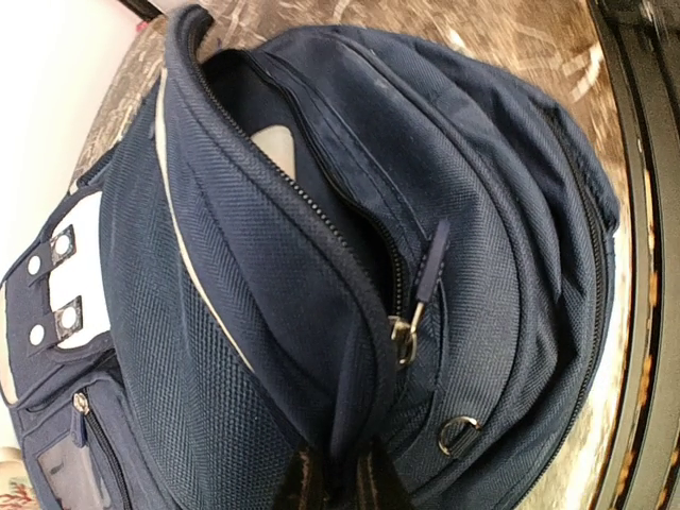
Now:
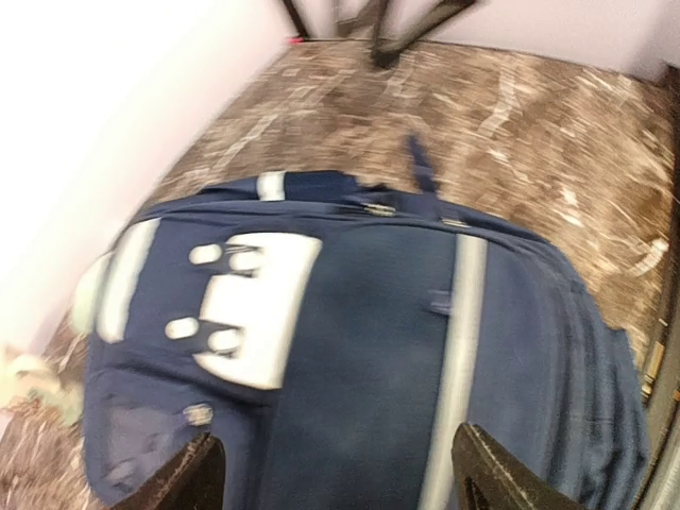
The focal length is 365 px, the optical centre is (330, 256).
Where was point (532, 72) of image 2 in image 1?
out of view
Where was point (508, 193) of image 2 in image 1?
hidden
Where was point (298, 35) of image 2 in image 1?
[147, 18]
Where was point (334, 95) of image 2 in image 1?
hidden
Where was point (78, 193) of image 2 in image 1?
out of view
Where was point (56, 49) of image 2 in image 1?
out of view
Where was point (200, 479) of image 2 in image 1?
on the gripper
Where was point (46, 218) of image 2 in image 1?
out of view
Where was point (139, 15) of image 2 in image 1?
out of view
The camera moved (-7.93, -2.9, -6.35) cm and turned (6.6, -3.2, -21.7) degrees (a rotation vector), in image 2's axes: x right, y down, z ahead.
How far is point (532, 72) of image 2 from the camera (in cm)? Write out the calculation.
Match in image 1: out of view, so can't triangulate
Depth by eye ≈ 40.7 cm
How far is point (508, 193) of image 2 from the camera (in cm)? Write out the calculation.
Match in image 1: hidden, so can't triangulate
Depth by eye ≈ 33.3 cm
